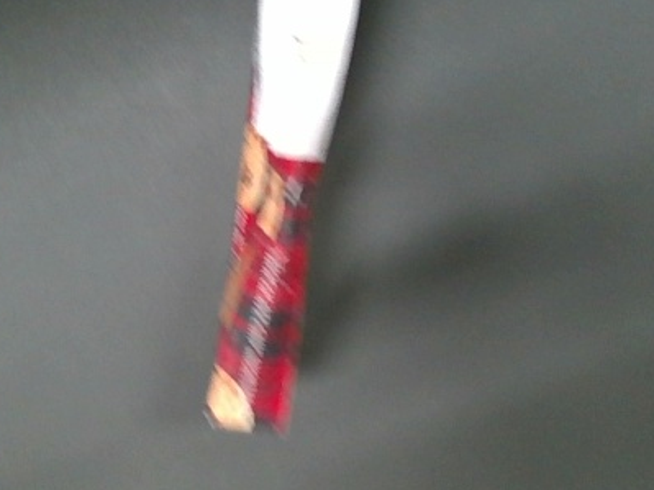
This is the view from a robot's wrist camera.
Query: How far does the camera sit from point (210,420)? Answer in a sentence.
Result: I'd estimate 0.410m.
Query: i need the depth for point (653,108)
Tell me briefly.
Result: Close to 0.369m.
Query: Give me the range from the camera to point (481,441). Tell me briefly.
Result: Approximately 0.416m.
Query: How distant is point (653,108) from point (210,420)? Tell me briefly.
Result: Estimated: 0.324m.
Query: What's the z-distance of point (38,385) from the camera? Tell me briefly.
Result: Approximately 0.403m.
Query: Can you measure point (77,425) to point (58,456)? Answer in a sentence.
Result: The distance is about 0.030m.
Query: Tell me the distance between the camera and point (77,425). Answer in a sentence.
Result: That's 0.410m.
